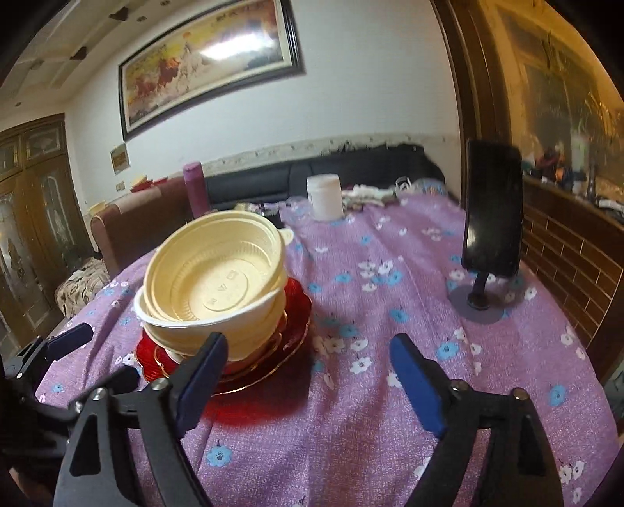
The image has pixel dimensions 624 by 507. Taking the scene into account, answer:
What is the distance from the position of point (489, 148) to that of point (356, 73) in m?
1.69

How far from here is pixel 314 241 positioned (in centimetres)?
48.1

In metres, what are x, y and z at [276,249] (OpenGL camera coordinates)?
(-0.028, 0.017, -0.210)

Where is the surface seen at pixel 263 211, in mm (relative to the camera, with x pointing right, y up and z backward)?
(-104, 135, -548)

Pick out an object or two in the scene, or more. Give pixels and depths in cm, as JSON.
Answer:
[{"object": "small stand", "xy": [492, 218], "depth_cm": 20.7}, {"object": "white jar", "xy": [325, 196], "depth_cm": 55.6}]

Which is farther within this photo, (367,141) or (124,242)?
(367,141)

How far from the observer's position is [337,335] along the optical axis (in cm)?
25.7

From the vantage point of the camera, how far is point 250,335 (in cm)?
17.8

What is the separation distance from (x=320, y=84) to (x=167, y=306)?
1825 millimetres

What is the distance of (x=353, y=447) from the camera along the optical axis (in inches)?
5.53

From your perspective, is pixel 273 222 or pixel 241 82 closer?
pixel 273 222

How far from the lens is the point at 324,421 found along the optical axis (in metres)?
0.17

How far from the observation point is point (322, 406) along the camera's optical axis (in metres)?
0.17

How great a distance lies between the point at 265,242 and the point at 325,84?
1.75m

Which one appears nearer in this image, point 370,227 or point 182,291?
point 182,291

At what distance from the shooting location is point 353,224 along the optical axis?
1.733 feet

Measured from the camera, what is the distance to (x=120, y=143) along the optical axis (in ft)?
5.53

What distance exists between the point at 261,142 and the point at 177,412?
192.7 cm
